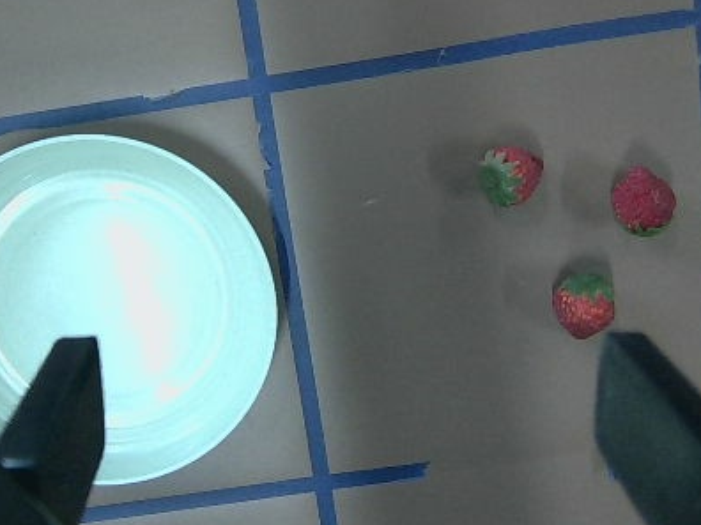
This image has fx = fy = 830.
**Question:** Along the horizontal axis of the image, is the strawberry seen at x=583, y=297 left or right of the plate seen at x=100, y=235?
A. right B. left
**Answer:** A.

**Question:** Compared with 2 inches, is the strawberry seen at x=583, y=297 narrower?
A. No B. Yes
**Answer:** B.

